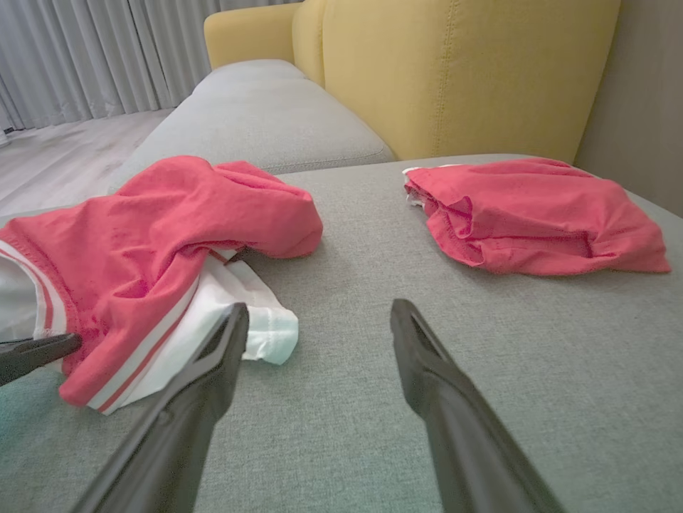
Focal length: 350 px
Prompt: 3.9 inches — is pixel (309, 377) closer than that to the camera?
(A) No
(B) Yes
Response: (A)

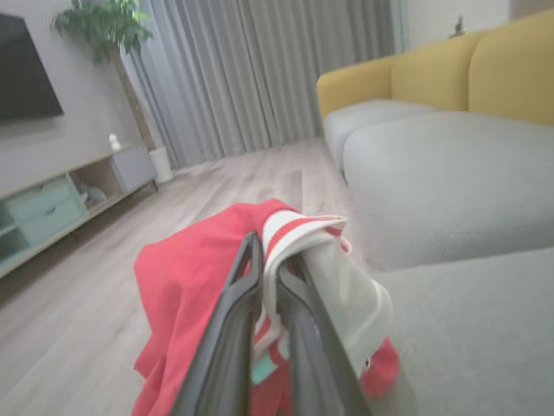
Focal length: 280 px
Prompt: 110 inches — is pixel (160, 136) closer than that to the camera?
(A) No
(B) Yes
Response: (A)

